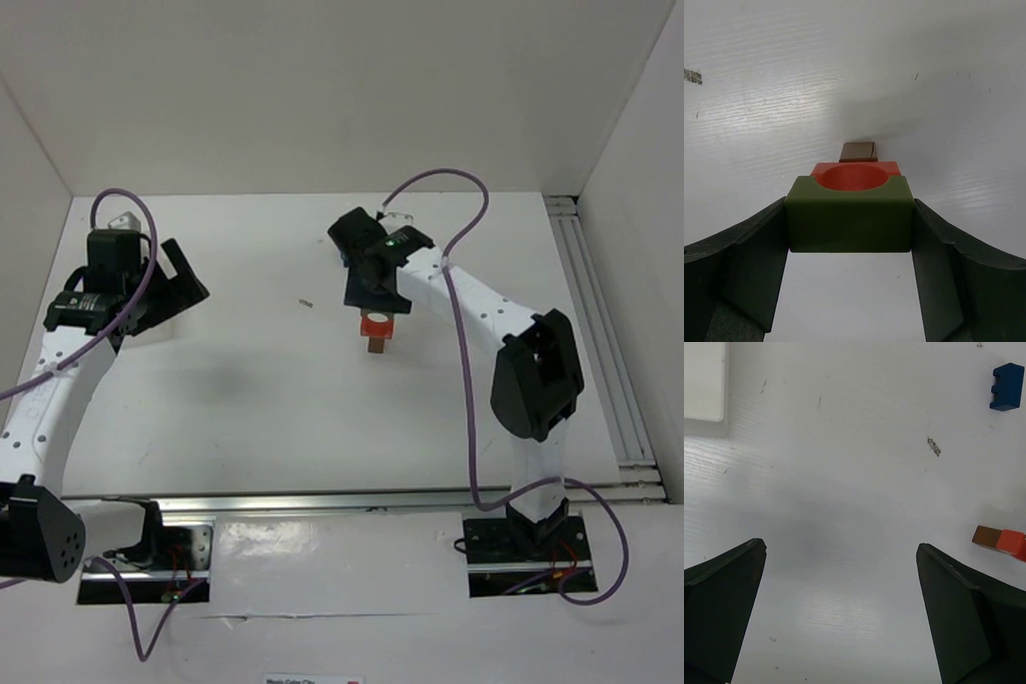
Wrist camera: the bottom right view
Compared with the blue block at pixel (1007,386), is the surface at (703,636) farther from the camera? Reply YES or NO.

NO

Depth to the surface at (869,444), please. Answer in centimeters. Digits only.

36.4

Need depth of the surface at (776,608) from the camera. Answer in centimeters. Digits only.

34.3

